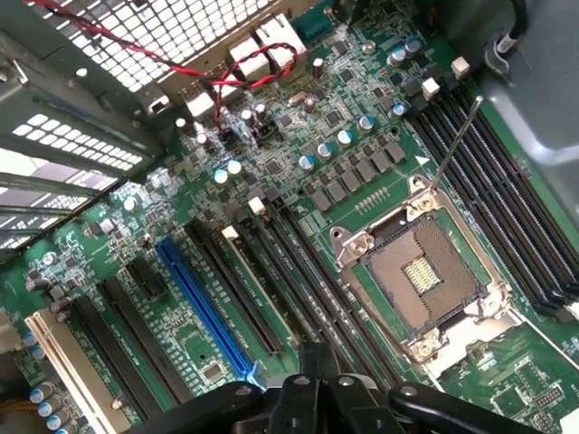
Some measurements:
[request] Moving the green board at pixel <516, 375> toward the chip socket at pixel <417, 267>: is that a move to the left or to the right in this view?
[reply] left
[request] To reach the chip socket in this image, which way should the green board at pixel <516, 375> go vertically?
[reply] up
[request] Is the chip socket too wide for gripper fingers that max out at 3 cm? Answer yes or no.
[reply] yes
